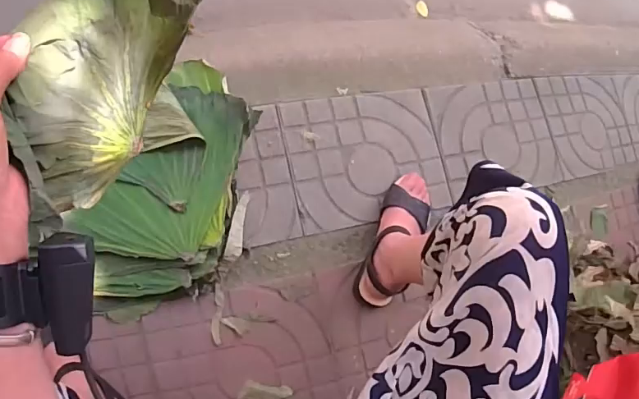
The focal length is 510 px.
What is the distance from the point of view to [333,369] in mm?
825

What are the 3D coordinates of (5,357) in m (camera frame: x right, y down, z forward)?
(-0.173, 0.087, 0.227)

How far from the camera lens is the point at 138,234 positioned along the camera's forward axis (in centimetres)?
70.8

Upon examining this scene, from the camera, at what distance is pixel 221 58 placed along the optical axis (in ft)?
2.898

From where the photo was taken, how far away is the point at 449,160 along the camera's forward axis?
3.150ft

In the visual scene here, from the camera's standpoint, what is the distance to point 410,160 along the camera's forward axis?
92.7cm

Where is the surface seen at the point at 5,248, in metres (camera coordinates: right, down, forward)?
(-0.177, 0.028, 0.244)

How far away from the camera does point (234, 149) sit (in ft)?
2.447

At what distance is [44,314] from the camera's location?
0.835ft

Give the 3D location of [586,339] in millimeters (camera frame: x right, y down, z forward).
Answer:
(479, 257, 797)

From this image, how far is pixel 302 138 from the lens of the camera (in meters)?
0.872

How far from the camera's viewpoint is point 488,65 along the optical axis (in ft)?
3.395
